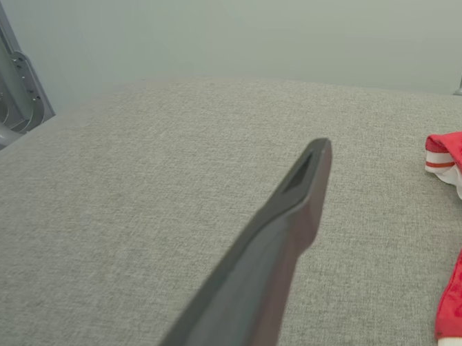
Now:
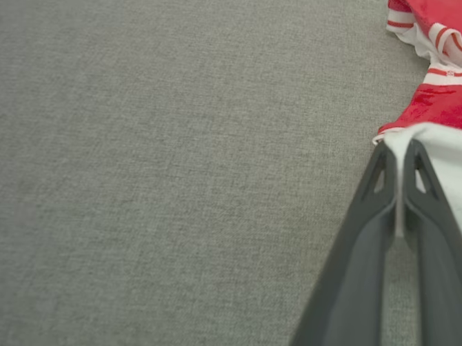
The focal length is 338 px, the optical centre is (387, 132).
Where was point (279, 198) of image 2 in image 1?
out of view
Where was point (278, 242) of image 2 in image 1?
out of view
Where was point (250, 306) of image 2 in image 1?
out of view
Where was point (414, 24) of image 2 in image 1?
[453, 166]
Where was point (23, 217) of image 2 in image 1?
out of view
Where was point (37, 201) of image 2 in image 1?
out of view
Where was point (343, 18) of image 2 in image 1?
[380, 160]
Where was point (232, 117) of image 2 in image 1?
hidden
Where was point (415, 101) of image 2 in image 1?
out of view
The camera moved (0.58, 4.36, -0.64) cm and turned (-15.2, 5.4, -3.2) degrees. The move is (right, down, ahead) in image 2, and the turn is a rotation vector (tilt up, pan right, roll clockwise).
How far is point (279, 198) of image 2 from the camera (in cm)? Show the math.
In image 1: out of view, so can't triangulate
Estimated depth ≈ 17.4 cm
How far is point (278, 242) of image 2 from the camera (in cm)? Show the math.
In image 1: out of view, so can't triangulate
Estimated depth ≈ 16.2 cm
